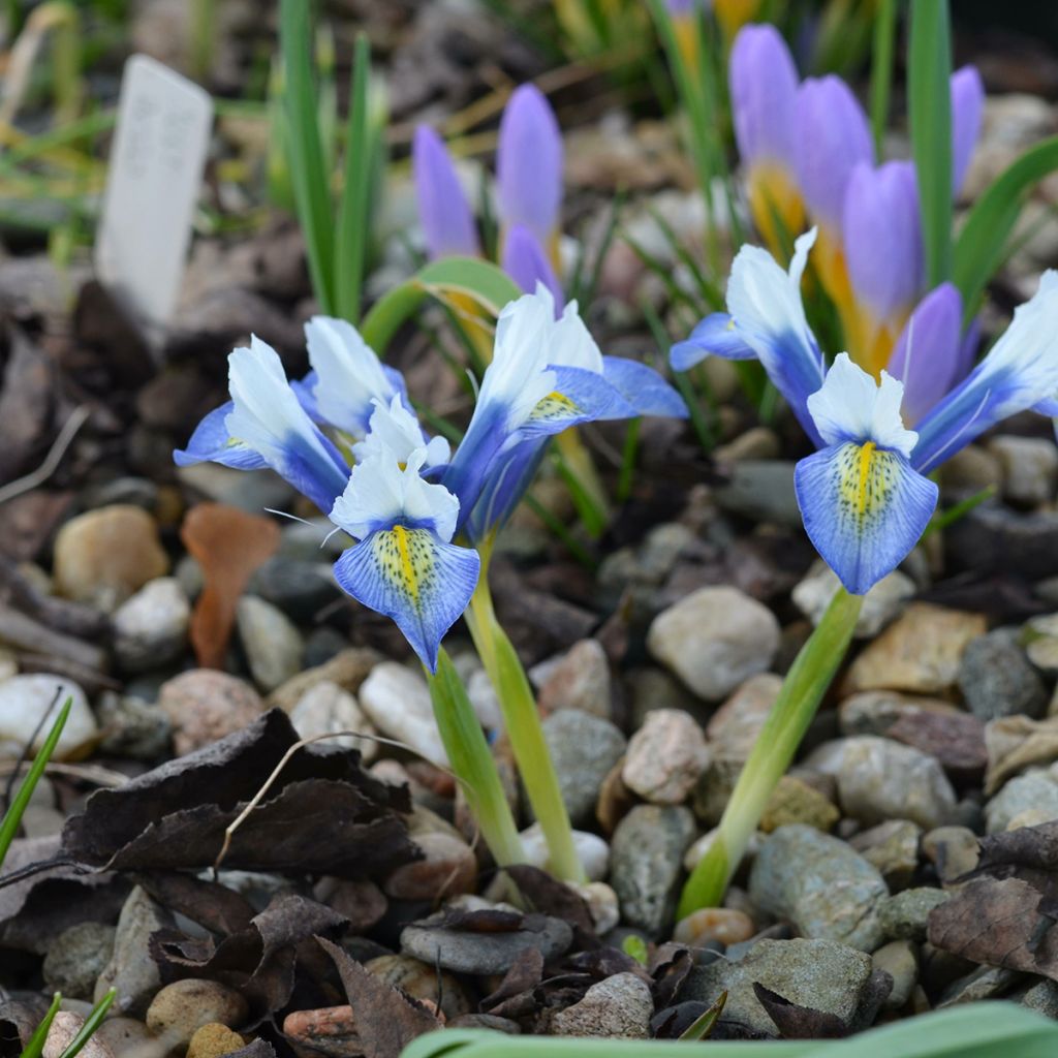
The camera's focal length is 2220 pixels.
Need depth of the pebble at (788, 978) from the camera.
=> 320 millimetres
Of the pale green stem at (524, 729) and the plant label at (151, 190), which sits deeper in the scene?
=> the plant label
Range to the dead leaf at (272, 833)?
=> 339 millimetres
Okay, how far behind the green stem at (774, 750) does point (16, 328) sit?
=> 150 millimetres
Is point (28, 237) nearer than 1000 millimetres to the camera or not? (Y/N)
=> Y
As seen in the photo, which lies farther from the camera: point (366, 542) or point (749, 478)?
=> point (749, 478)
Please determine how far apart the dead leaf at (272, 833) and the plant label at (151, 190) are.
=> 193 millimetres
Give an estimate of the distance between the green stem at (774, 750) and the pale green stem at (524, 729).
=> 39 millimetres
